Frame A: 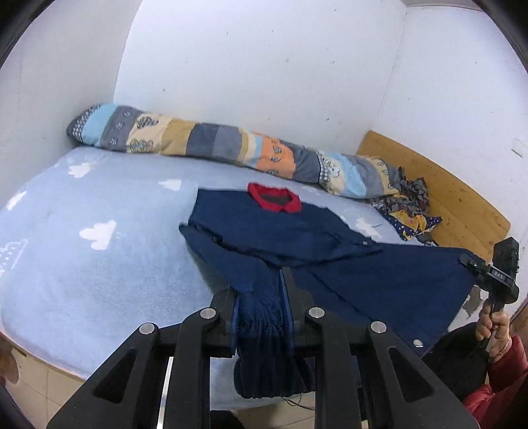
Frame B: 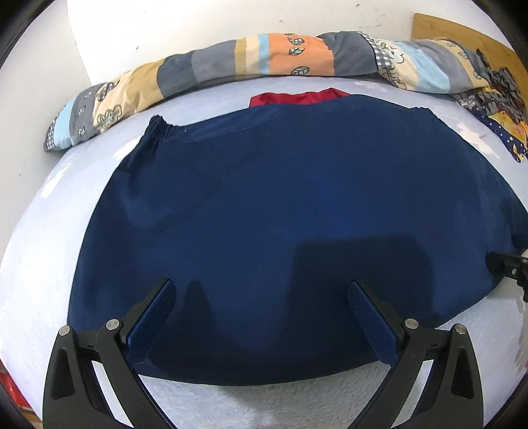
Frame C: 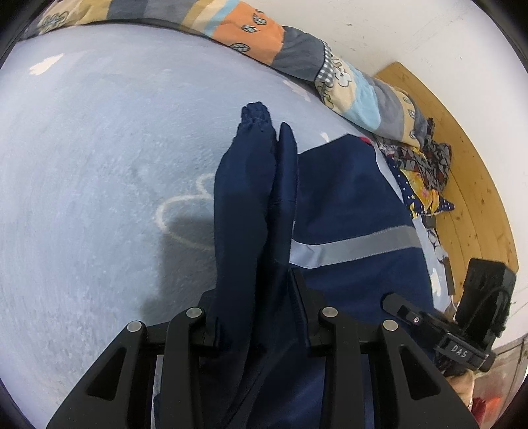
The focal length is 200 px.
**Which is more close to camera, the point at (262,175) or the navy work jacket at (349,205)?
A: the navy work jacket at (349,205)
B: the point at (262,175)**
B

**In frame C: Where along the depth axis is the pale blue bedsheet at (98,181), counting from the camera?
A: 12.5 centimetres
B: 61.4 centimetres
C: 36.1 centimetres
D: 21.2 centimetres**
A

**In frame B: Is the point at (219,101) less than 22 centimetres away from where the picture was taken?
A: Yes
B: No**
B

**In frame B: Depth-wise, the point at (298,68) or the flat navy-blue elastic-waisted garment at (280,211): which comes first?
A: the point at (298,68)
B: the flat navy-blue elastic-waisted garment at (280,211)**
B

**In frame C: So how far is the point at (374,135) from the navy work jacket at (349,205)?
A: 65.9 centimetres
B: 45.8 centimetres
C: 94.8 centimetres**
A

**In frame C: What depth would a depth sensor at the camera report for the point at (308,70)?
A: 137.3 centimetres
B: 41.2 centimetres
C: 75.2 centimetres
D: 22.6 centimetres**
B

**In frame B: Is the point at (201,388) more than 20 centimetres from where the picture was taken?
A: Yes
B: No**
B

